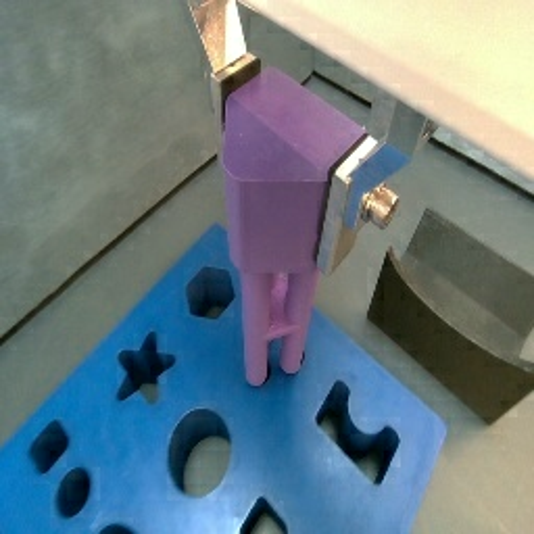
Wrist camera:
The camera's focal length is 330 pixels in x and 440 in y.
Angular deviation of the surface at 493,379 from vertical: 0 degrees
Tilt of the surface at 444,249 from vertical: 51 degrees
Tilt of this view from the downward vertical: 38 degrees
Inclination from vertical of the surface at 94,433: 90 degrees
